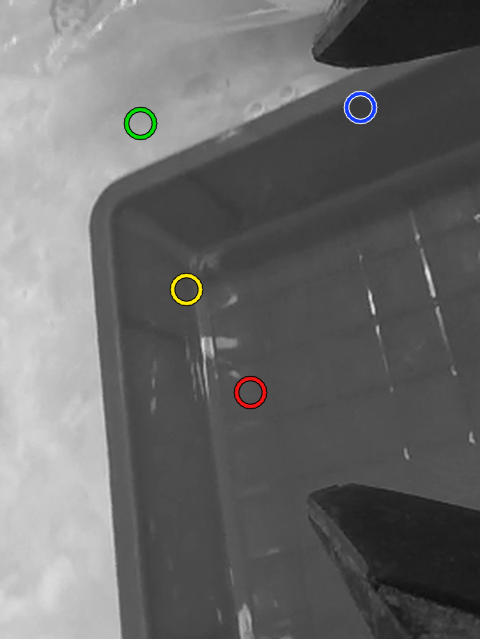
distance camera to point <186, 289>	14 inches
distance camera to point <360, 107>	11 inches
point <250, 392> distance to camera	13 inches
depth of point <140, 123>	16 inches
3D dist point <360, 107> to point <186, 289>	5 inches
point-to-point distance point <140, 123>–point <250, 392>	7 inches
